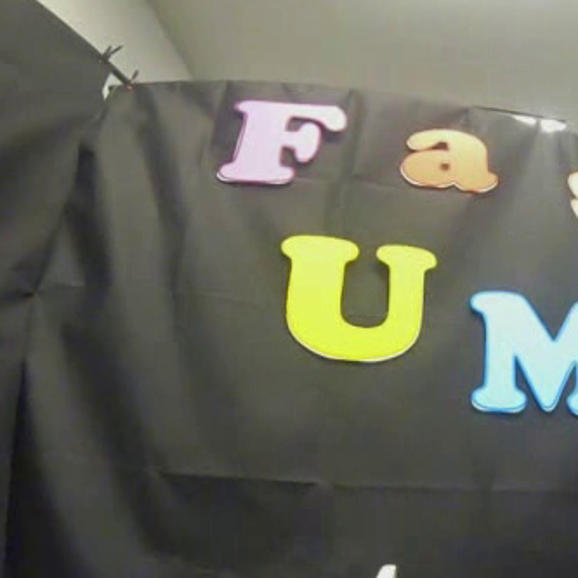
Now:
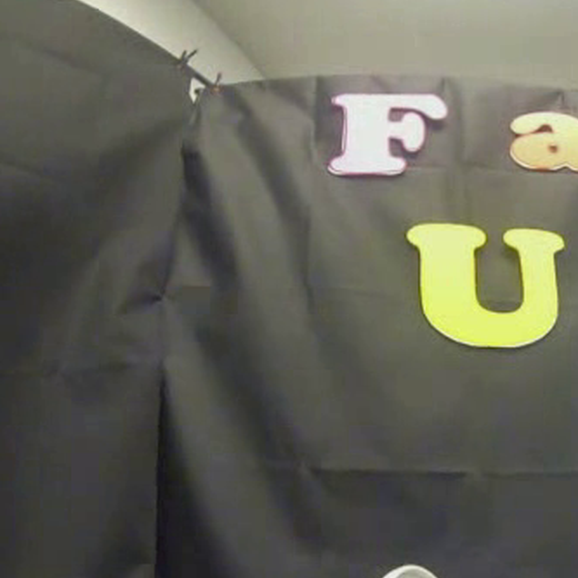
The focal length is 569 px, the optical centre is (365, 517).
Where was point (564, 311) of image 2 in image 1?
[427, 329]
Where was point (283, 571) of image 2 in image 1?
[131, 572]
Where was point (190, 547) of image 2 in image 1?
[40, 545]
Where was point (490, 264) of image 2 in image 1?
[359, 279]
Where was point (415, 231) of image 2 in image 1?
[290, 242]
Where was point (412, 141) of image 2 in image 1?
[304, 151]
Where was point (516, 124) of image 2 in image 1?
[413, 139]
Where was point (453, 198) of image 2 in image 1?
[335, 211]
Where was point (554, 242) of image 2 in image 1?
[427, 259]
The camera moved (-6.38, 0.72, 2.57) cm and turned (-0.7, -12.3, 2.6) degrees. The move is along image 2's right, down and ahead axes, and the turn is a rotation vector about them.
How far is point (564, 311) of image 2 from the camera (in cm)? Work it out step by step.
Match in image 1: (427, 329)
Lens distortion: too large to triangulate
Depth ≈ 107.3 cm
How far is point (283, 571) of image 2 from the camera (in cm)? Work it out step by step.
Match in image 1: (131, 572)
Lens distortion: too large to triangulate
Depth ≈ 105.9 cm
